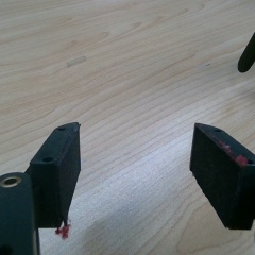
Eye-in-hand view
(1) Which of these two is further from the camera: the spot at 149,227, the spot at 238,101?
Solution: The spot at 238,101
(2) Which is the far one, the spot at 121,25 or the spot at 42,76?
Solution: The spot at 121,25
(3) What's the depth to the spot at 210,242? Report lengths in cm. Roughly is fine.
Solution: 12 centimetres
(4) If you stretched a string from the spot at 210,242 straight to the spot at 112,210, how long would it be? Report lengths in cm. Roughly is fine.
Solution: 5 centimetres
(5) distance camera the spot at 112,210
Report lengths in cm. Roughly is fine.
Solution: 13 centimetres
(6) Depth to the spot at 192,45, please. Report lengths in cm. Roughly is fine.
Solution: 26 centimetres
